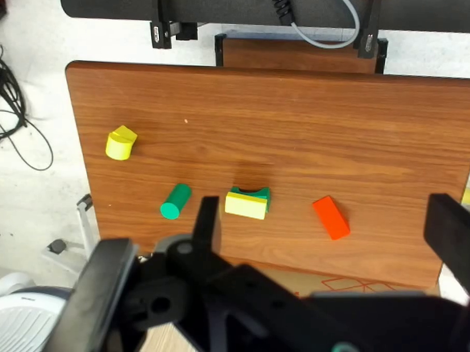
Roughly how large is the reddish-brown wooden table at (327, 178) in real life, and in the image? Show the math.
Actual size ~ 59.1 cm
Endpoints: (86, 167), (465, 185)
Size in pixels = sqrt((465 - 86)**2 + (185 - 167)**2) = 379 px
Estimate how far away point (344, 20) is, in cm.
46.1
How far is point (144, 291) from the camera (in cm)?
10.8
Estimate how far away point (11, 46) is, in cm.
139.2
